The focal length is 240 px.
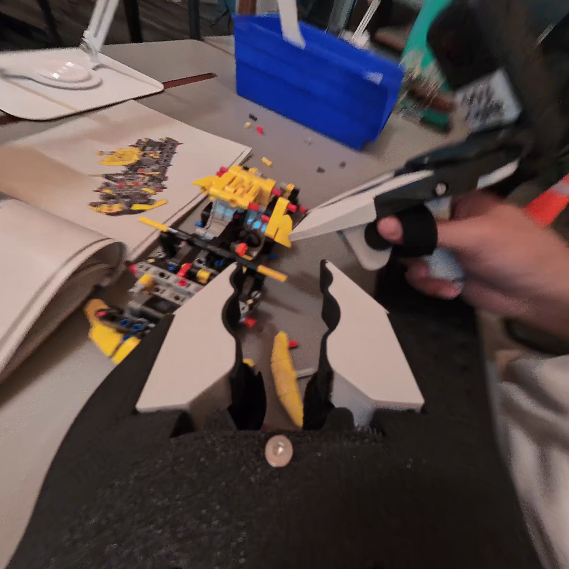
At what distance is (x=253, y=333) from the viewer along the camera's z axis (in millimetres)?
195

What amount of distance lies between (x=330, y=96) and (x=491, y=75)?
321 millimetres

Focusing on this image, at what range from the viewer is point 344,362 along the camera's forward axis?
0.073 metres

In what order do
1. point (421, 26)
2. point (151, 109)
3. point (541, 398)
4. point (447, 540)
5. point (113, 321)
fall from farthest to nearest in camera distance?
1. point (421, 26)
2. point (151, 109)
3. point (541, 398)
4. point (113, 321)
5. point (447, 540)

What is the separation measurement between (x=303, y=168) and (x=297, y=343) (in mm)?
285

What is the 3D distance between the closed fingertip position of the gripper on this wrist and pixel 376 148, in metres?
0.462

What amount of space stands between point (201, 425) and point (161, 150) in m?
0.339

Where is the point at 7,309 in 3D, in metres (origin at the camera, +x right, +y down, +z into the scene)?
(-0.158, 0.014, 0.136)

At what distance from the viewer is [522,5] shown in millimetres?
128

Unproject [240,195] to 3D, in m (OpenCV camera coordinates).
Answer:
(-0.035, -0.069, 0.186)

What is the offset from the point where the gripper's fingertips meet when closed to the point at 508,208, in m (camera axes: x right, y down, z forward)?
(0.160, -0.040, 0.019)

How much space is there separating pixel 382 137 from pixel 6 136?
1.988 feet

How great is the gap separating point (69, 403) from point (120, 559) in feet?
0.481

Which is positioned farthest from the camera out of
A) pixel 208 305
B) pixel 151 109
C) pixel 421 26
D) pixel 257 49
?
pixel 421 26

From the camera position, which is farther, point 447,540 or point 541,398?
point 541,398

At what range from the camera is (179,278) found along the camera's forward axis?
0.176 m

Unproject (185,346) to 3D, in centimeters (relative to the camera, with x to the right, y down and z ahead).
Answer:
(-3.2, 2.0, 7.8)

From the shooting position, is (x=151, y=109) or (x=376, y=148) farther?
(x=376, y=148)

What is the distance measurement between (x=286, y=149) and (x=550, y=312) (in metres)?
0.372

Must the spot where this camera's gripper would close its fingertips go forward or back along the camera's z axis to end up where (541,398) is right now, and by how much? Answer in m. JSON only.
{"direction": "forward", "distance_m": 0.045}

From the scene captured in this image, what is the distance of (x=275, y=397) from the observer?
17.1 centimetres

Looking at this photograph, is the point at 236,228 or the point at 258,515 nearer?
the point at 258,515

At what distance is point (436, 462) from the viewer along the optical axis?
2.02 inches

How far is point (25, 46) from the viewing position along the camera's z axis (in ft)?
5.205

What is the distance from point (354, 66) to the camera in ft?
1.667

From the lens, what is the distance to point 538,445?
179mm

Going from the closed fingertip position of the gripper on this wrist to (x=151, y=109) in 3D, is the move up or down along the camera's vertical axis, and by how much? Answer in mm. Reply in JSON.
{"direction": "up", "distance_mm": 244}
